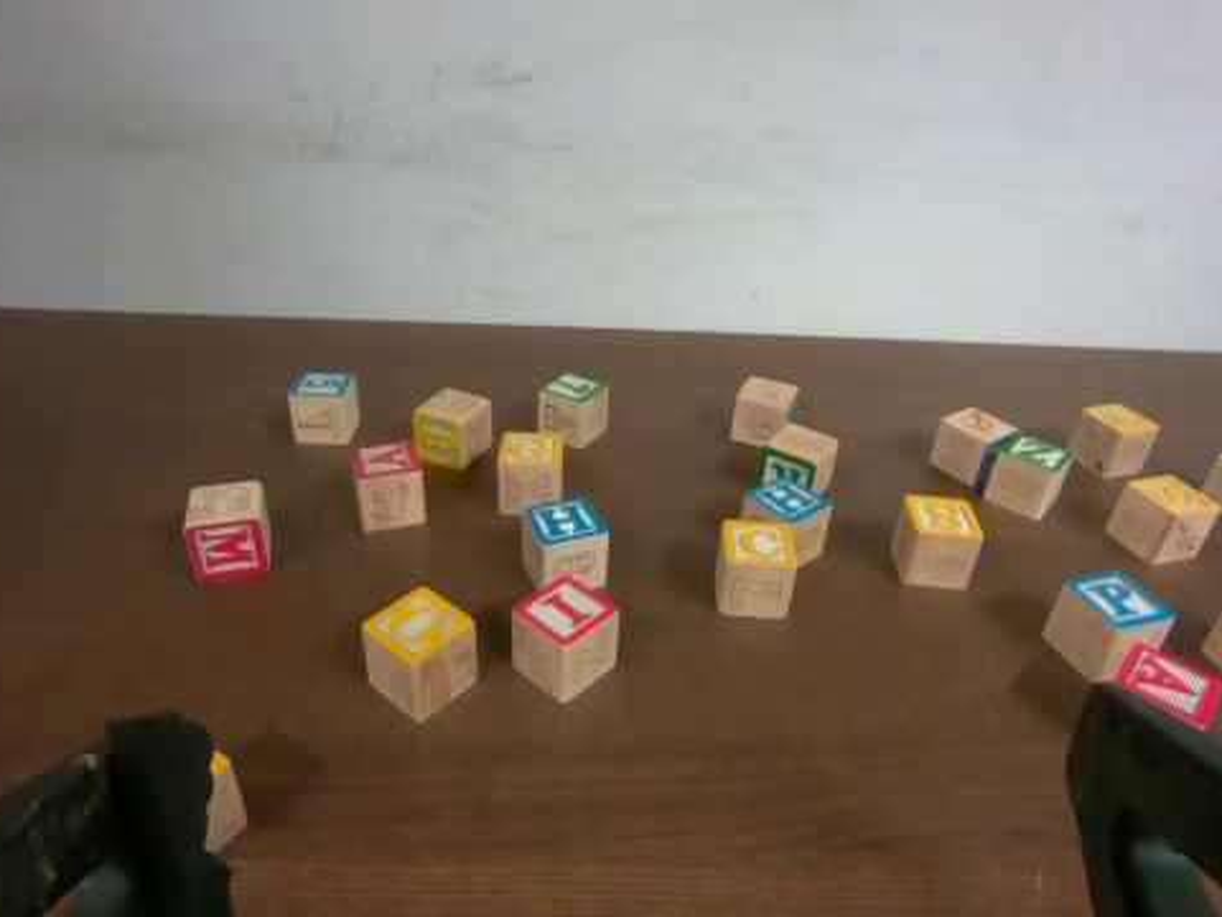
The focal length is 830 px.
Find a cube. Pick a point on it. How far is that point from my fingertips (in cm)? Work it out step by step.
Where the fingertips would meet: at (604, 754), depth ≈ 9.5 cm
Cube: at (418, 632), depth ≈ 30.1 cm
Ahead = object depth - fingertip depth = 30.1 - 9.5 = 20.6 cm
Right of the fingertips ≈ -7.0 cm
Down from the fingertips ≈ 2.9 cm
Total distance = √(ahead² + right² + down²) = √(20.6² + (-7.0)² + 2.9²) = 21.9 cm
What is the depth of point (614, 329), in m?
0.63
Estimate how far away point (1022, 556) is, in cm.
41.0
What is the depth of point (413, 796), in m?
0.28
